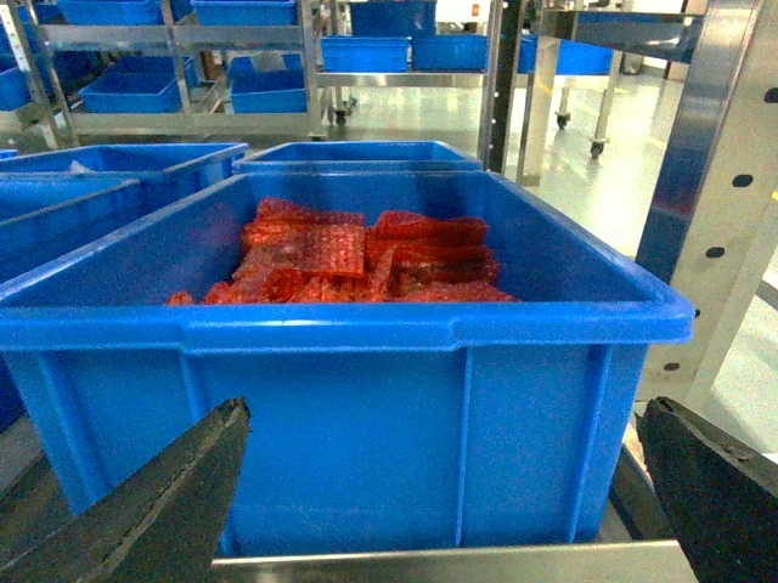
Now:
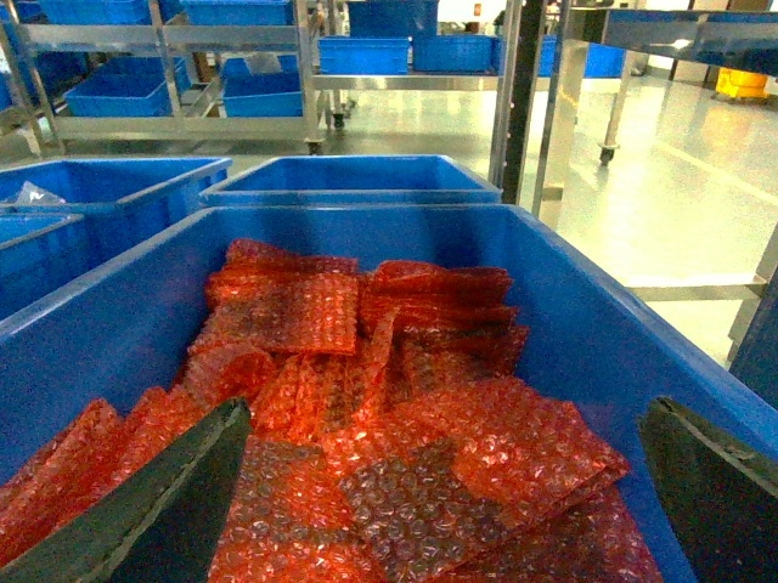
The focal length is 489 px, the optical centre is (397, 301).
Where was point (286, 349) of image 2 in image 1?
[310, 271]
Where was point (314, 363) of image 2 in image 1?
[331, 285]
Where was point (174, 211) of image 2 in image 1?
[204, 184]
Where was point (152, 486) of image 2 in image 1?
on the gripper
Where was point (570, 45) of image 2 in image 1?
[544, 42]
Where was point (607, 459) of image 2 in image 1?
hidden
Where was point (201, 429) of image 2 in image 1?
on the gripper
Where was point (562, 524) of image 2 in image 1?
hidden
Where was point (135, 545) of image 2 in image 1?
on the gripper
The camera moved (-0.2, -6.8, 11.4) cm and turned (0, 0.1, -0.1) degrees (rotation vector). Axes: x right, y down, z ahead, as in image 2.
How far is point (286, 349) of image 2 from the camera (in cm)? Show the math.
In image 1: (310, 271)
Lens distortion: small
Corrected for the turn = (310, 271) rotated by (0, -0.1, 0.1) degrees = (309, 271)
Shift in y = 271 - 349 = -78 px
Pixels from centre = 271 - 301 = -30 px
Depth = (focal length * move down - pixels from centre * move ahead) / shift = (489 * (-6.8) - (-30) * 11.4) / (-78) = (-3325.2 - (-342)) / (-78) = -2983.2 / (-78) = 38.2 cm
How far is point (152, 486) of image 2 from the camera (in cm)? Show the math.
In image 1: it moves with the camera, so can't triangulate
Depth by eye: about 7.1 cm
